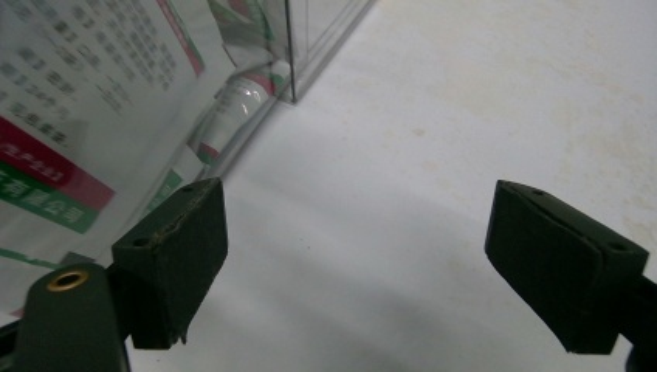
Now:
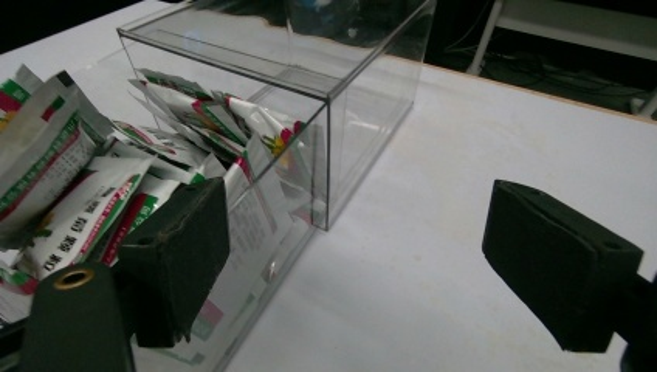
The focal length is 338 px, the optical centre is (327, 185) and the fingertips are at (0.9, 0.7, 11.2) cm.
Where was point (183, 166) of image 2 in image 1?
out of view
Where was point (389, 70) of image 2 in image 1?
out of view
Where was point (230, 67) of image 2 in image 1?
out of view
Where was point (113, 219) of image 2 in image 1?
out of view
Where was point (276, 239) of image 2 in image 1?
[207, 86]
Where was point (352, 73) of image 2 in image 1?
out of view
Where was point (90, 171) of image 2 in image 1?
out of view
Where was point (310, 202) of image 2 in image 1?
[269, 63]
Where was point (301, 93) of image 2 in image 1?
out of view
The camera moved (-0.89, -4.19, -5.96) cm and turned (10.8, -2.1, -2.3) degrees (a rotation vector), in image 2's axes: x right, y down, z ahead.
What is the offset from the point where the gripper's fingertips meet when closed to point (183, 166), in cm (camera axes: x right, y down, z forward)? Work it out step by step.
Same point in image 1: out of view, so can't triangulate
Estimated depth ≈ 16.6 cm
Right of the camera = (x - centre x) * depth / focal length = (183 - 327) * 16.6 / 338 = -7.1 cm
Down from the camera = (y - centre y) * depth / focal length = (166 - 185) * 16.6 / 338 = -0.9 cm
From the fingertips = (right, down, depth) - fingertips = (-7.1, -0.9, 16.6) - (0.9, 0.7, 11.2) = (-8.0, -1.6, 5.4) cm
If I closed now, would that point be between the fingertips? no
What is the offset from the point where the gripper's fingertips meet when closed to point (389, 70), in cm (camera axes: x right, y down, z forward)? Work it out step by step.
Same point in image 1: out of view, so can't triangulate
Estimated depth ≈ 23.4 cm
Right of the camera = (x - centre x) * depth / focal length = (389 - 327) * 23.4 / 338 = 4.3 cm
Down from the camera = (y - centre y) * depth / focal length = (70 - 185) * 23.4 / 338 = -8.0 cm
From the fingertips = (right, down, depth) - fingertips = (4.3, -8.0, 23.4) - (0.9, 0.7, 11.2) = (3.4, -8.7, 12.2) cm
If I closed now, would that point be between the fingertips? no
